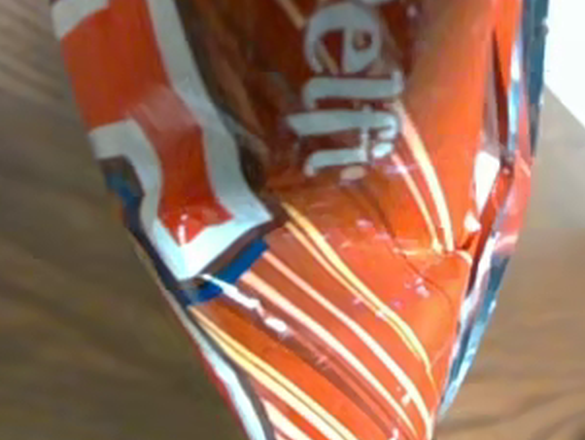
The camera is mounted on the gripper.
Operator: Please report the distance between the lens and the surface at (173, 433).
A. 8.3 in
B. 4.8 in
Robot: A
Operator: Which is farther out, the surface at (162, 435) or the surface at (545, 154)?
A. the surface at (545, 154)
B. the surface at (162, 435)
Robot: A
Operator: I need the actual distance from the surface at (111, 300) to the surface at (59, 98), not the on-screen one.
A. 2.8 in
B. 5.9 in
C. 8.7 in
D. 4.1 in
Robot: A
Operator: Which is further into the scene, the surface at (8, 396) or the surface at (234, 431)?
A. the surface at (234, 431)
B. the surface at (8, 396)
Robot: A
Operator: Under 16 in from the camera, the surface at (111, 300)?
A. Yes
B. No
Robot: A
